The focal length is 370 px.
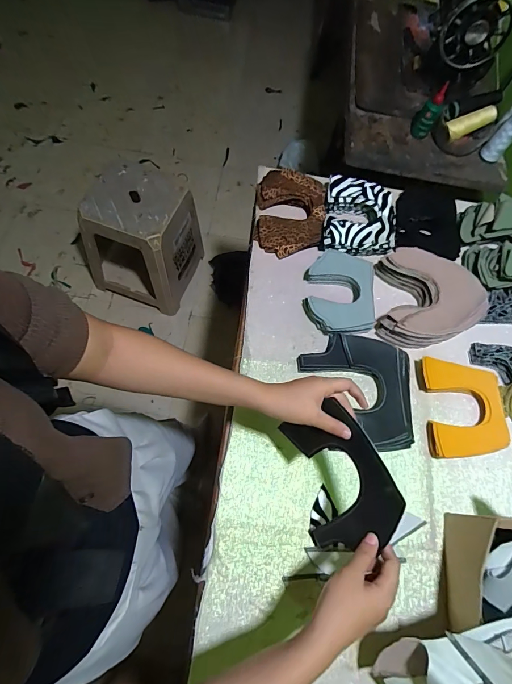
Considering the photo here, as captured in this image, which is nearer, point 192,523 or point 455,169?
point 455,169

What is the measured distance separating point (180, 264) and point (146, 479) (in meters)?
0.88

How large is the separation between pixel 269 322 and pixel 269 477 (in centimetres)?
25.6

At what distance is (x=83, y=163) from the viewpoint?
152.2 centimetres

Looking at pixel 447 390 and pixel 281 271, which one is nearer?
pixel 447 390

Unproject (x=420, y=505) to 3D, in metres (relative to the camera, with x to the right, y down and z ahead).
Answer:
(0.247, 0.245, 0.555)

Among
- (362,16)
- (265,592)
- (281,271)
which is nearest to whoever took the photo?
(265,592)

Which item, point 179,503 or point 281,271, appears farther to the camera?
point 179,503

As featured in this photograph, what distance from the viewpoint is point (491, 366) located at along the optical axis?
0.64m

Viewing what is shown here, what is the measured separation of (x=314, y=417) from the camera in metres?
0.45

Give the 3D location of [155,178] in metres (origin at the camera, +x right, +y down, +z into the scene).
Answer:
(-0.325, -0.529, 1.178)

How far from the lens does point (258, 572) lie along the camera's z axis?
1.640 feet

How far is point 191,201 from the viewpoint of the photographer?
47.77 inches

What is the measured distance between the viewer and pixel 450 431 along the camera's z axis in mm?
575

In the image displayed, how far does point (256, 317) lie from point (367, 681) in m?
0.52

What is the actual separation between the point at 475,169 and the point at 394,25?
1.538 ft

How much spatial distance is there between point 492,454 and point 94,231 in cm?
114.3

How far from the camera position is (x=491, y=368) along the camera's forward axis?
0.64m

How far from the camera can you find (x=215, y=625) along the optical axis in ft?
1.54

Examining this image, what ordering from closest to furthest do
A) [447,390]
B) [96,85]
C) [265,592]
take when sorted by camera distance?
[265,592] < [447,390] < [96,85]

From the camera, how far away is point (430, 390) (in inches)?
24.08

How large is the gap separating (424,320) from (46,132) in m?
1.87

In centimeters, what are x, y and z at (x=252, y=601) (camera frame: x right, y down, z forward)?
(-0.5, 34.2, 48.9)
